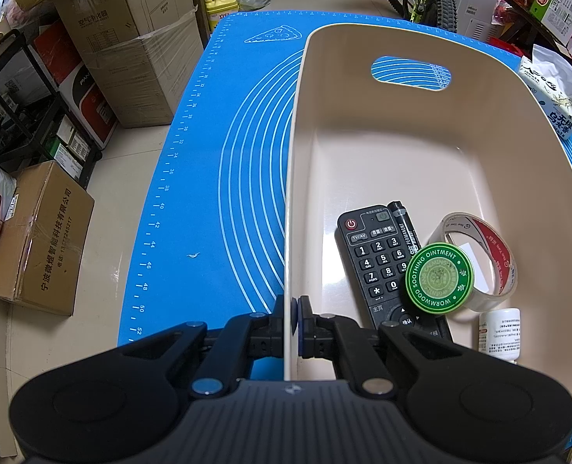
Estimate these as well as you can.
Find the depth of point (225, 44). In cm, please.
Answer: 37.5
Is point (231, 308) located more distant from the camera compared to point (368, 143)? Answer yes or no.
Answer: no
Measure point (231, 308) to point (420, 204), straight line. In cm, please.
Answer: 19.4
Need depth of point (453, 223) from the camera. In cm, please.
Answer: 22.1
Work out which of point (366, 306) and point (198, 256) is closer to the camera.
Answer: point (366, 306)
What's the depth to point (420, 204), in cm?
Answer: 25.3
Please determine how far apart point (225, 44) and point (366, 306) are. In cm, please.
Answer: 41.4
